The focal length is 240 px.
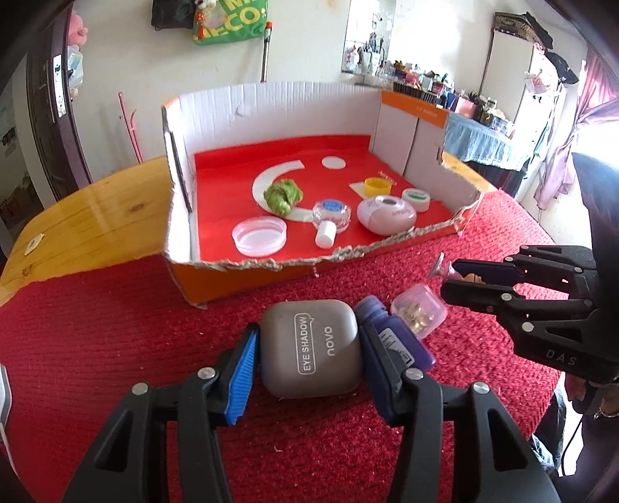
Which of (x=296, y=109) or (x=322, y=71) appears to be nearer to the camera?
(x=296, y=109)

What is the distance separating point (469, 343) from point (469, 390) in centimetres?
10.1

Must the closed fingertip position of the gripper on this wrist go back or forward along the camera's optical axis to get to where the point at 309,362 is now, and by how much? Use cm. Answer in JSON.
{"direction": "back", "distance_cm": 3.2}

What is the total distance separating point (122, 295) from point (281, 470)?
0.554 ft

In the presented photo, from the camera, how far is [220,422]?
0.062m

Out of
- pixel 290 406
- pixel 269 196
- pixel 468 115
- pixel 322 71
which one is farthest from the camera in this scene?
pixel 468 115

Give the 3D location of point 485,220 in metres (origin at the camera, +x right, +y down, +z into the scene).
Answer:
(0.240, -0.065, 0.255)

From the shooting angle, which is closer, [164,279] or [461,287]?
[461,287]

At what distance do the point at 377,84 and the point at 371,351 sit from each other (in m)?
1.424

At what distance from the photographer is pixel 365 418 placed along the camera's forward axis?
4.41 inches

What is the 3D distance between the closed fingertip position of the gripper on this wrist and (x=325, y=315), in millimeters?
22

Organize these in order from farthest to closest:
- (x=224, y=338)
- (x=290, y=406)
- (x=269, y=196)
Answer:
1. (x=269, y=196)
2. (x=224, y=338)
3. (x=290, y=406)

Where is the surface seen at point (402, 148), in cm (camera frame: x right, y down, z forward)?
(12.6, -16.4, 27.7)

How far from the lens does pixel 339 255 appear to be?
131 millimetres

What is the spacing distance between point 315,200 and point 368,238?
7.5 centimetres

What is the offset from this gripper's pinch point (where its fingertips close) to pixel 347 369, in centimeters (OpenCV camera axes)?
(1.7, 1.0, -3.2)

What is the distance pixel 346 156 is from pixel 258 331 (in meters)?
0.289

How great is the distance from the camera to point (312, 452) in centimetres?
9.8

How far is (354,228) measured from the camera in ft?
0.666

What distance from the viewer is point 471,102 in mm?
1006

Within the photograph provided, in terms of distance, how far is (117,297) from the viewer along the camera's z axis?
0.144 metres

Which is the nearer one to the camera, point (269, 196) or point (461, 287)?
point (461, 287)

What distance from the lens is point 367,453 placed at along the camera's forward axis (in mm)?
98

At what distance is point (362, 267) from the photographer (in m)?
0.184

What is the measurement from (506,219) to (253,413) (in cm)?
39.7

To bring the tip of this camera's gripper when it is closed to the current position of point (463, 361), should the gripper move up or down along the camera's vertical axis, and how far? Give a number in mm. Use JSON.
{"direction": "down", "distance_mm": 31}

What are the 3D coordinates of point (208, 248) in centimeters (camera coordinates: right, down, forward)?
(-8.1, -1.6, 17.6)
